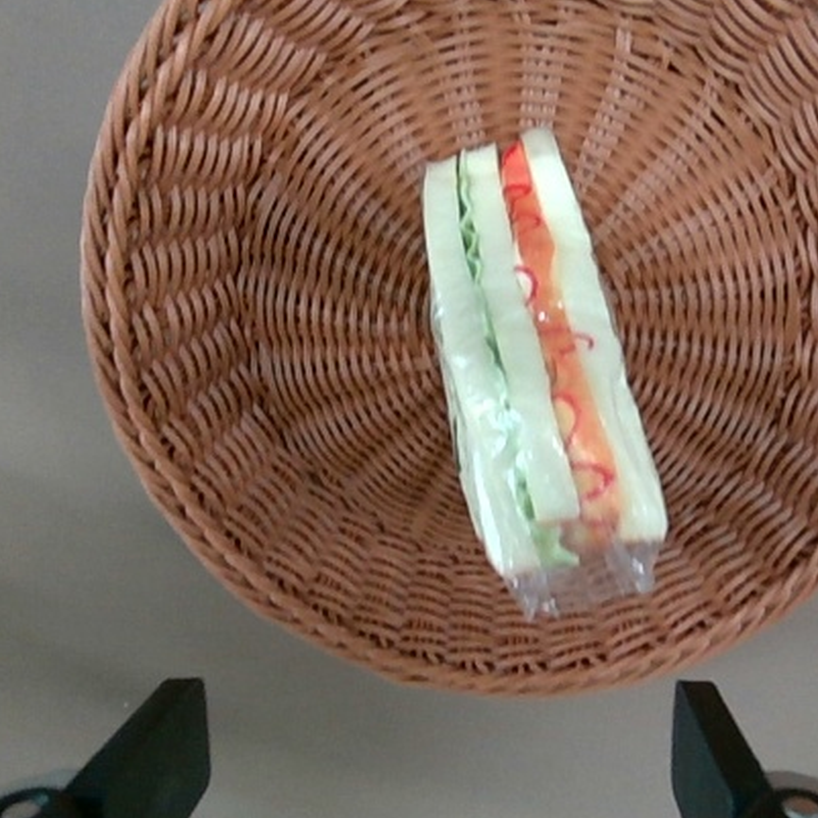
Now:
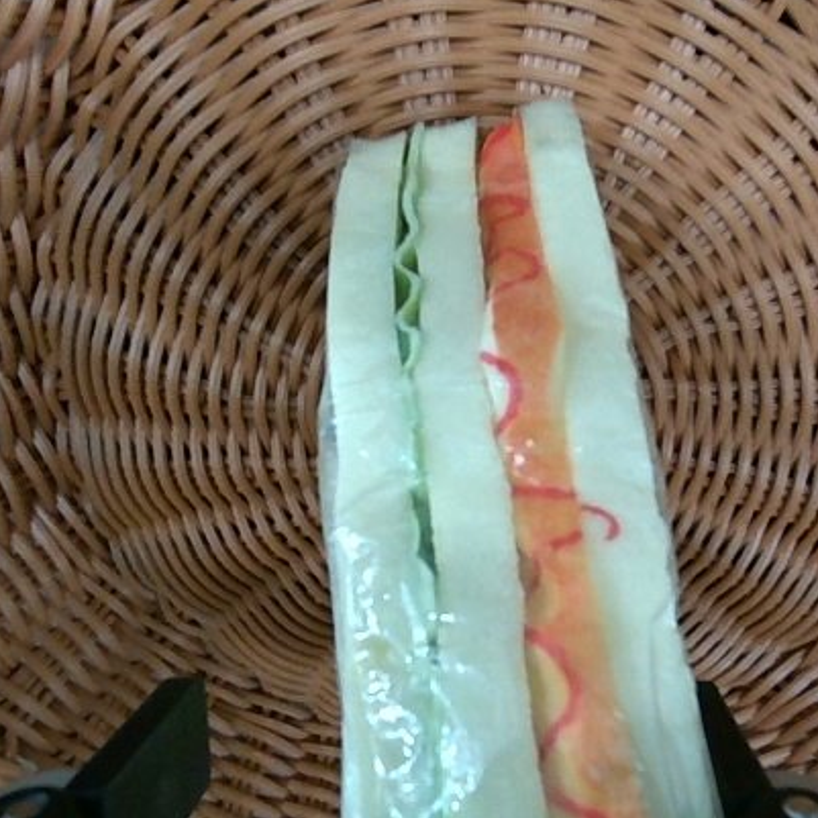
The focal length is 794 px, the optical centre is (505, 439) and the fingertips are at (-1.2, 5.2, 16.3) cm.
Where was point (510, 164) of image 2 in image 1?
[518, 166]
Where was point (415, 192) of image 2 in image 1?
[466, 189]
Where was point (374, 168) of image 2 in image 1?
[441, 178]
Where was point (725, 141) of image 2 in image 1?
[645, 142]
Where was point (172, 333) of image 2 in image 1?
[326, 289]
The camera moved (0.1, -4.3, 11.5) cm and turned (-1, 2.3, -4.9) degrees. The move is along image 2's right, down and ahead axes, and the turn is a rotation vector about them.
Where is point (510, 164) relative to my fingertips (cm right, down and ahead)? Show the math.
In image 1: (518, 166)
Lens distortion: small, but the parallax is too slight for a reliable depth
Depth by eye ≈ 14.6 cm
Right of the camera = (x − centre x) × depth / focal length = (510 − 505) × 14.6 / 794 = 0.1 cm
Down from the camera = (y − centre y) × depth / focal length = (164 − 439) × 14.6 / 794 = -5.1 cm
Offset = (right, down, depth) − fingertips = (0.1, -5.1, 14.6) − (-1.2, 5.2, 16.3) = (1.3, -10.3, -1.7) cm
Between the fingers? no
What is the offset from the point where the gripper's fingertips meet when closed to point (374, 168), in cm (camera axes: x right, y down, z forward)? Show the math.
In image 1: (441, 178)
Lens distortion: small
With the camera's turn undone = (441, 178) rotated by (1, -2.3, 4.9) degrees = (432, 156)
Disparity in x = 432 − 374 = 58 px
Pixels from centre = 432 − 505 = -73 px
Depth = (focal length × move right − pixels from centre × move ahead) / disparity = (794 × 0.1 − (-73) × 11.5) / 58 = (79.4 − (-839.5)) / 58 = 918.9 / 58 = 15.8 cm
Right of the camera = (x − centre x) × depth / focal length = (374 − 505) × 15.8 / 794 = -2.6 cm
Down from the camera = (y − centre y) × depth / focal length = (168 − 439) × 15.8 / 794 = -5.4 cm
Offset = (right, down, depth) − fingertips = (-2.6, -5.4, 15.8) − (-1.2, 5.2, 16.3) = (-1.4, -10.6, -0.5) cm
Between the fingers? no
